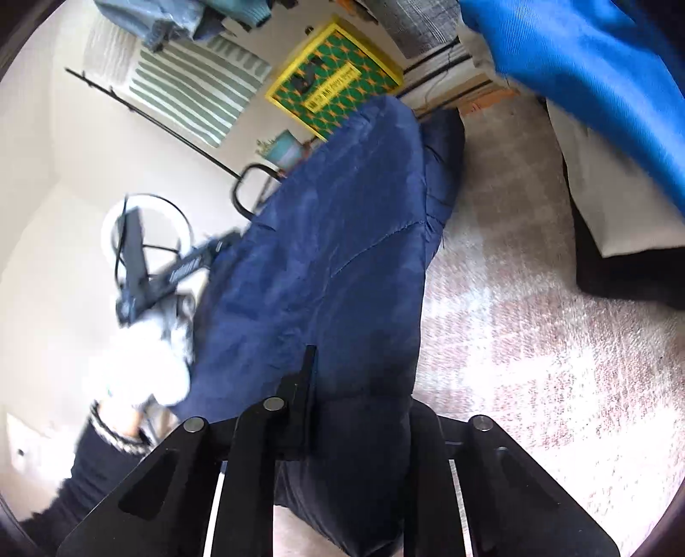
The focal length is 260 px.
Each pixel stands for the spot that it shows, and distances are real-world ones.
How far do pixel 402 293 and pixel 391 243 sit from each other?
2.6 centimetres

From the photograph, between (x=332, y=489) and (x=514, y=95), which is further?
(x=514, y=95)

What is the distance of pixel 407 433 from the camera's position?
0.224ft

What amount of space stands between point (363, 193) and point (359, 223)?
0.024 meters

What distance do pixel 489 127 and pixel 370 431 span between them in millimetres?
204

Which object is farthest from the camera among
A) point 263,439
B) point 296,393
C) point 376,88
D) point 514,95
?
point 376,88

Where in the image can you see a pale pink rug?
(536,342)

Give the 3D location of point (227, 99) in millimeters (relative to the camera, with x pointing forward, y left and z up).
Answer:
(655, 360, 601)

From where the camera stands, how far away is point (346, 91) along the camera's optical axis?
575 mm

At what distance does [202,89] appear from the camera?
2.003 feet

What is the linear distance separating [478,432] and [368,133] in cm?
20.9

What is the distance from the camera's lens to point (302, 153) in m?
0.858

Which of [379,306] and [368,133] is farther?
[368,133]

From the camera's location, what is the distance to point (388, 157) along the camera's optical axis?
0.483 ft

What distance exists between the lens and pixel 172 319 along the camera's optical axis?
242 millimetres

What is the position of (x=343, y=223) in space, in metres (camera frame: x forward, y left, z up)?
(0.163, -0.004, 0.038)

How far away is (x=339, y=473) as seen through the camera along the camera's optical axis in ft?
0.232

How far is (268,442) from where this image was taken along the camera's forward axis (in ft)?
0.206
